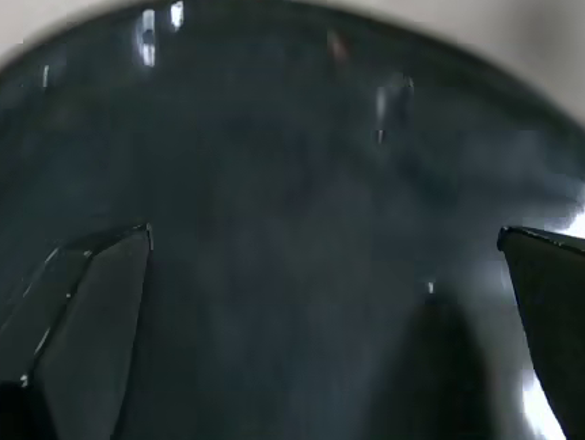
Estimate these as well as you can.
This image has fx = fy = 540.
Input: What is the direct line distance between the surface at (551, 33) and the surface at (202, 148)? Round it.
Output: 14 centimetres
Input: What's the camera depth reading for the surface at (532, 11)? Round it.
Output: 19 centimetres
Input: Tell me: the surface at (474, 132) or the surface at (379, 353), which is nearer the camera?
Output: the surface at (379, 353)
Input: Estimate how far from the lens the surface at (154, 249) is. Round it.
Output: 11 centimetres
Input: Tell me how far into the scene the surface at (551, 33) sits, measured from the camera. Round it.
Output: 19 centimetres
